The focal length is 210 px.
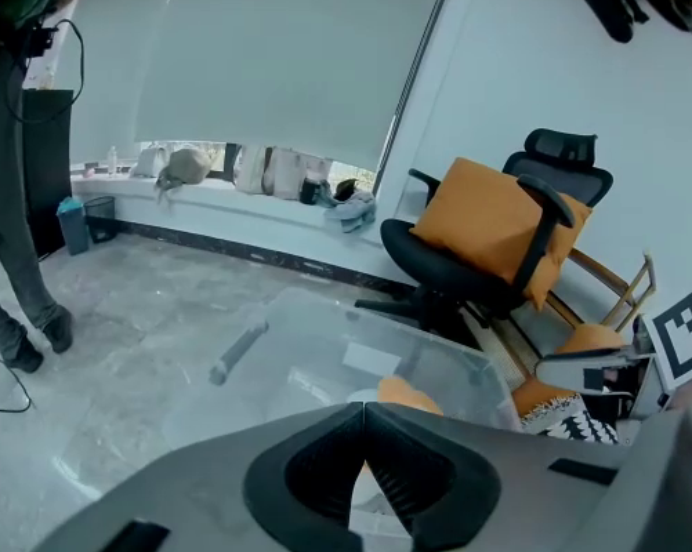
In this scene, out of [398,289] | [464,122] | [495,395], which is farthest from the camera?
[398,289]

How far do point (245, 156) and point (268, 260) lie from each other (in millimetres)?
563

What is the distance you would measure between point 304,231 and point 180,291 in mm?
656

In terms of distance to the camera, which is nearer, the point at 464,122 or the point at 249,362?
the point at 249,362

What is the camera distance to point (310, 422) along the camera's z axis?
7.5cm

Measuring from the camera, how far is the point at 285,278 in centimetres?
109.9

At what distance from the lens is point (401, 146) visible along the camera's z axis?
34.13 inches

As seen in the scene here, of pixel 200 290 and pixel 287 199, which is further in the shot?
pixel 287 199

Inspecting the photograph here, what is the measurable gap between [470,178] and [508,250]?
0.985 feet

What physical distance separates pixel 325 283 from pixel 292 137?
838 mm

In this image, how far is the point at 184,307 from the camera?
73.3 centimetres

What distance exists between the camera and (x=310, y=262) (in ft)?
3.81

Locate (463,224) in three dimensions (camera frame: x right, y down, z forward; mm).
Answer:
(374, -174, 616)

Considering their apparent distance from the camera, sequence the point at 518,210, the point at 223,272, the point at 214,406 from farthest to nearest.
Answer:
the point at 223,272
the point at 518,210
the point at 214,406

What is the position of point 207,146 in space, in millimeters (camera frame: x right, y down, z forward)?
(-853, -816, 1089)

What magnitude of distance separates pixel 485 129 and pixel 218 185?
136.8cm

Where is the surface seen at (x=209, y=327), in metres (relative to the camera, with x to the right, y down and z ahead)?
(-0.505, 0.180, 0.684)

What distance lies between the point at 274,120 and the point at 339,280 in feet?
3.20

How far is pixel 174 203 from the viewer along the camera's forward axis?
1010 millimetres

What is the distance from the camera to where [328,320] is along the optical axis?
534 mm

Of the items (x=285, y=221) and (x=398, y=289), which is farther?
(x=398, y=289)

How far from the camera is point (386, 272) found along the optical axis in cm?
115.8

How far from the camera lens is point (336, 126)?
1026mm
